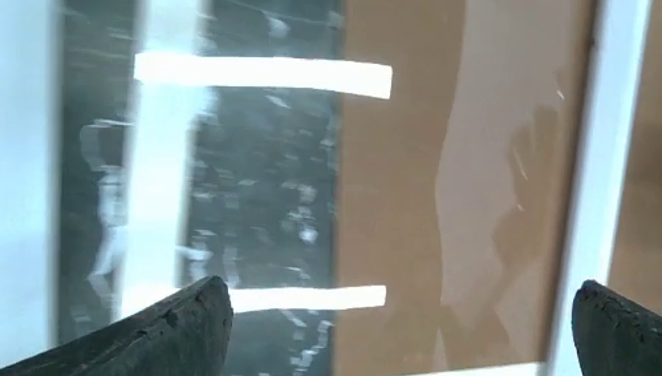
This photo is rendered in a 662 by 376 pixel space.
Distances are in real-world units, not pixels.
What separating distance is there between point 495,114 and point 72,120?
0.732ft

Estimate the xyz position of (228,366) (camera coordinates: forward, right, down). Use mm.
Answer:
(295, -51, 90)

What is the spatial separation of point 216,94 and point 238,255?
0.08 m

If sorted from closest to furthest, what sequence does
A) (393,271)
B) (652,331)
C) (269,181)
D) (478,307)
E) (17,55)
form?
(652,331) < (17,55) < (269,181) < (393,271) < (478,307)

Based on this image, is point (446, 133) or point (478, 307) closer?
point (446, 133)

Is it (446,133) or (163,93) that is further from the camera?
(446,133)

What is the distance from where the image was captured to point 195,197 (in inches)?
10.96

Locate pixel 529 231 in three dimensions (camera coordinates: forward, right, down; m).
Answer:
(0.364, 0.131, 0.029)

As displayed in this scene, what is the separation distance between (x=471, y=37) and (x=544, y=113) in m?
0.07

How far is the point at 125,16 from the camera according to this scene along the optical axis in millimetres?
257

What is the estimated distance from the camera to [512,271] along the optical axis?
0.36 m

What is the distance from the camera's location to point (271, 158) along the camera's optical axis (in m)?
0.29

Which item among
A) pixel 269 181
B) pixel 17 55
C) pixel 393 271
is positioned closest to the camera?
pixel 17 55

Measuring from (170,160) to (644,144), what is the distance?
330mm

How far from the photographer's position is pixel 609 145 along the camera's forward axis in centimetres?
36.6

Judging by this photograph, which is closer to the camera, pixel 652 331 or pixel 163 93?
pixel 652 331

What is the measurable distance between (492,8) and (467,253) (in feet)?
0.48

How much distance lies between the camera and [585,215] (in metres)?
0.37

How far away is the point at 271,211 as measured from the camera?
294 millimetres

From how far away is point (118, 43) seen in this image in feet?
0.84

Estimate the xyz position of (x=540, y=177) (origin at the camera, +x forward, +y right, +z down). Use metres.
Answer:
(0.361, 0.137, -0.007)

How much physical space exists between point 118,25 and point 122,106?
3.3cm

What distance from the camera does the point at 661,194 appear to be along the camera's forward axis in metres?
0.42
